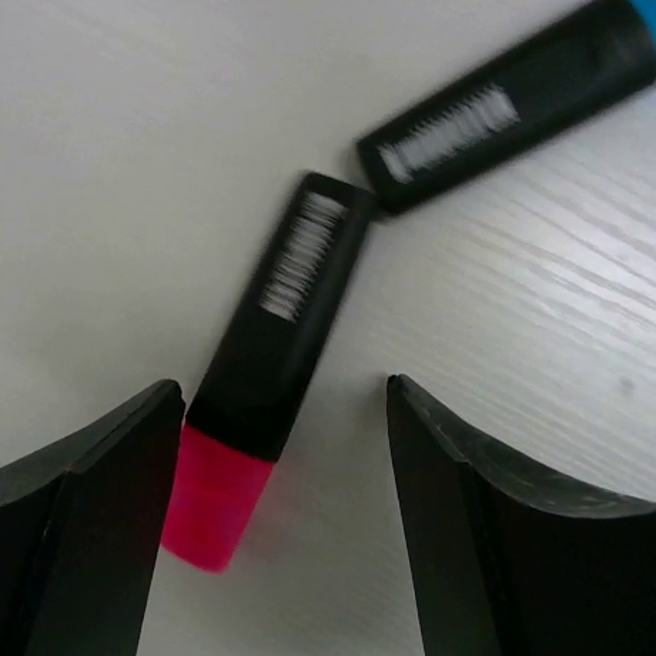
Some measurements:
What side-to-side motion aligns the claw with the blue marker @ (648, 27) (centimeters)? Answer: 8.3 right
Tell me which way, left or right, the TCP should go for the pink marker @ (241, 412). Answer: left
need to line the fingers up with the pink cap, which way, left or right? Answer: left
Camera distance of the blue marker @ (648, 27) (centimeters)? Number only. Answer: 12.6
